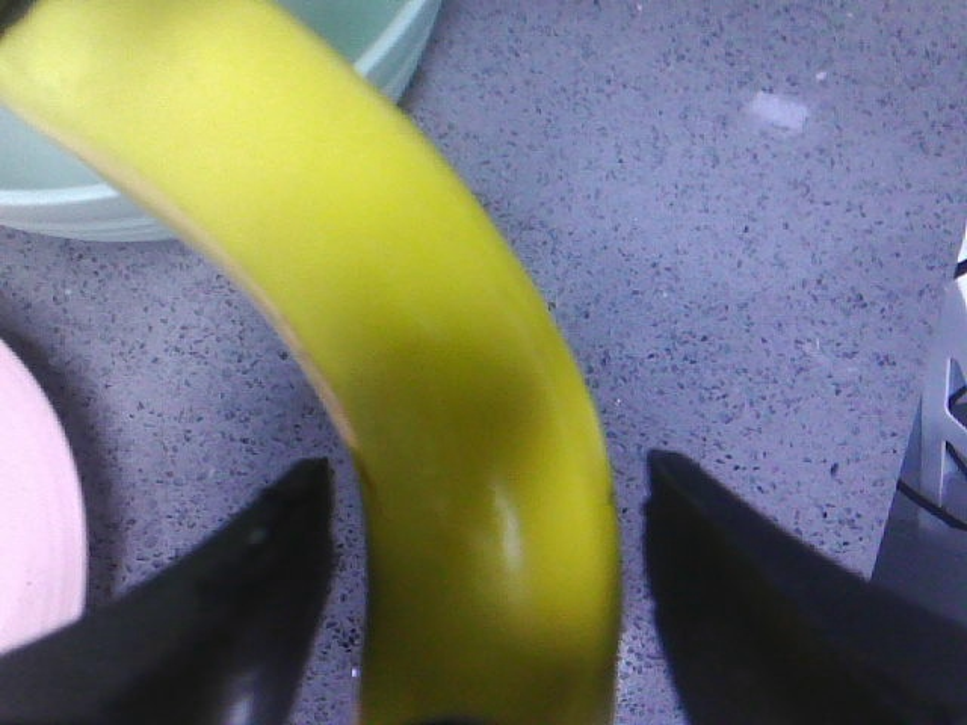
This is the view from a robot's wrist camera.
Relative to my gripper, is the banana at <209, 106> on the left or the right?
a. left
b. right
a
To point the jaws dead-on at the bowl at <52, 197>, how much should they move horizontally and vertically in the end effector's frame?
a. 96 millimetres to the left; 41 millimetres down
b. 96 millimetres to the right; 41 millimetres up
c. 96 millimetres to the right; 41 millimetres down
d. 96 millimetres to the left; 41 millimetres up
d
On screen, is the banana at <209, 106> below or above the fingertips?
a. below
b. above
b
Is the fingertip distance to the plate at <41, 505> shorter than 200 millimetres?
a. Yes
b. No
a
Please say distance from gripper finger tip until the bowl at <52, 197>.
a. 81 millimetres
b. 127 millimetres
b
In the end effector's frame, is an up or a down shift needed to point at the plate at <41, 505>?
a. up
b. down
b
